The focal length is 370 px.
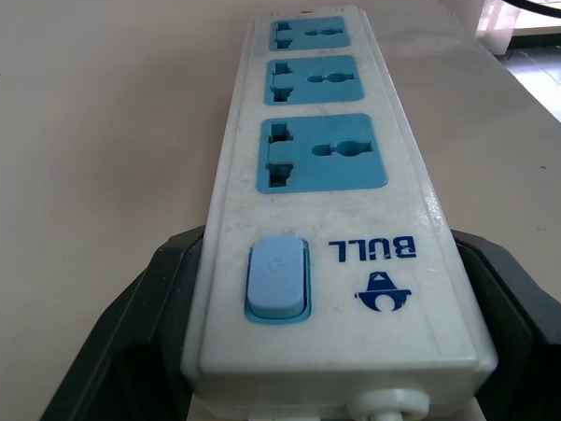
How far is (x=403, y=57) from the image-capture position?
8.32 inches

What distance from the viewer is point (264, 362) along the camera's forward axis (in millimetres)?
62

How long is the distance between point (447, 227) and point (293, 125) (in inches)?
2.06

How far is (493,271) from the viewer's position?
0.07 metres

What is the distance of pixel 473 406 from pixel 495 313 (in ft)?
0.09

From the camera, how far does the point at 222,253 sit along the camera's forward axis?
0.252 ft

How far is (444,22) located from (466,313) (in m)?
0.24

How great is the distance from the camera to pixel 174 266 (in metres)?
0.07

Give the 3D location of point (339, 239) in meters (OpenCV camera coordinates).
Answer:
(0.012, 0.006, 0.077)

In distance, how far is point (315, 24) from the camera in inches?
6.38

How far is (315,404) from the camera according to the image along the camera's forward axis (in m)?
0.07

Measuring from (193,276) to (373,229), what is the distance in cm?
3.9

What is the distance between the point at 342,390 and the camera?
66 millimetres

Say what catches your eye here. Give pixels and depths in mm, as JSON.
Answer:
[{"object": "power strip", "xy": [327, 220], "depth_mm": 81}]

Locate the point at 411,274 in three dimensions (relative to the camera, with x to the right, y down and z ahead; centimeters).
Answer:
(2.5, 1.2, 7.0)

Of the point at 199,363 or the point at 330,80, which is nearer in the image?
the point at 199,363
